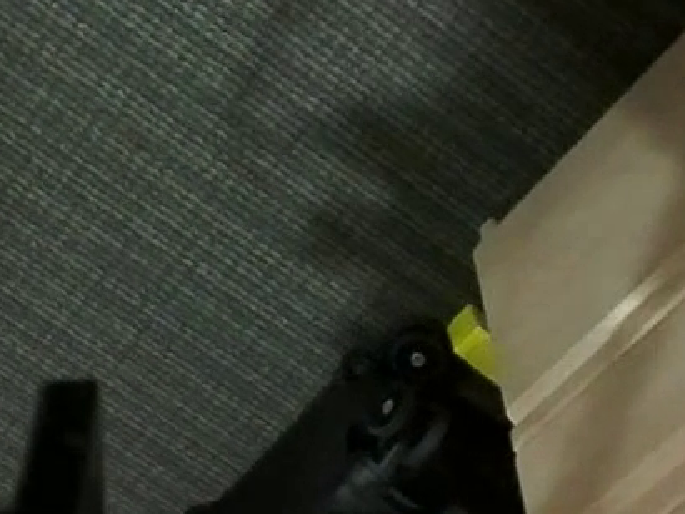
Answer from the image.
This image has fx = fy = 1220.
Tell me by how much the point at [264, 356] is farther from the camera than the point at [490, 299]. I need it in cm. Approximately 18.8 centimeters
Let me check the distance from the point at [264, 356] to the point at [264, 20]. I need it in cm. Approximately 31.3 centimeters
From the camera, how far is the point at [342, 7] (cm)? Approximately 101.4 centimeters
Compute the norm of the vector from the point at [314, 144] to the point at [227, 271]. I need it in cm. Approximately 14.3 centimeters
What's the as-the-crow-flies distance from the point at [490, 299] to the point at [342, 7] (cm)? Approximately 26.9 centimeters
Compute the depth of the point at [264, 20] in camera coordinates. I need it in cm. Approximately 101.7 centimeters
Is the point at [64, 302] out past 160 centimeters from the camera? No
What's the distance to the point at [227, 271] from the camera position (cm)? Approximately 110.8 centimeters
